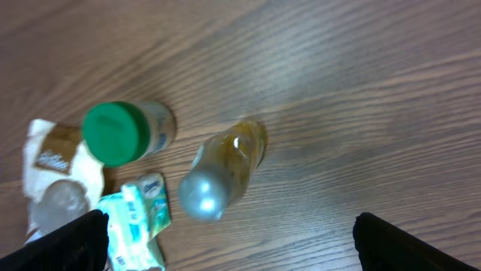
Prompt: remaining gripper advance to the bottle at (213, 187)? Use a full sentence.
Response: Counting only the direction the gripper points, the bottle at (213, 187) is ahead of the jaw tips by 4.2 cm.

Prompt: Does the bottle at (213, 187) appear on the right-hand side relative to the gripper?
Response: No

